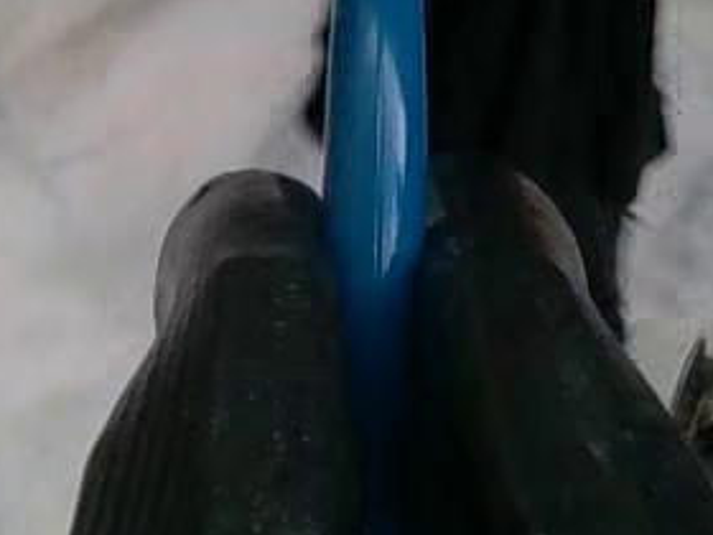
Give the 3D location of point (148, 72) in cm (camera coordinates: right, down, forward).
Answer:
(-18.9, -17.6, 91.3)

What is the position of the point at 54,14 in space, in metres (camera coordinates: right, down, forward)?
(-0.280, -0.234, 0.918)

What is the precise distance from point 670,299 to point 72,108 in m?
0.56

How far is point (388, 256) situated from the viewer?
82 mm

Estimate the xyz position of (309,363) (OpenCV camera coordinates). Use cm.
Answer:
(-0.3, 0.6, 6.7)

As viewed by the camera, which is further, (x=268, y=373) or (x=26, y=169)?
(x=26, y=169)

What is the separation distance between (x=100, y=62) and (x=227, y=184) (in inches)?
33.87

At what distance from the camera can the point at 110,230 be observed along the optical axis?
85.2cm

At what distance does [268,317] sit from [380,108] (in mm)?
25

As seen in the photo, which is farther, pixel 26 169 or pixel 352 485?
pixel 26 169

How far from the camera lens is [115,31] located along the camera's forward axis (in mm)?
923

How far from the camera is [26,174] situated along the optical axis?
857mm

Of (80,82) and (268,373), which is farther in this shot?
(80,82)

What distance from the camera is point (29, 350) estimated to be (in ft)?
2.64

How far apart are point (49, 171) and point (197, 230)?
32.08 inches

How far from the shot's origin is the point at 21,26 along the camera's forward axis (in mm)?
908

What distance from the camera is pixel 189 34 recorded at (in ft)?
3.07

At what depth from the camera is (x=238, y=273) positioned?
74 mm

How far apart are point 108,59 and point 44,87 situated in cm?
6.3

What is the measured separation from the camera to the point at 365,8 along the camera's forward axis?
90 mm
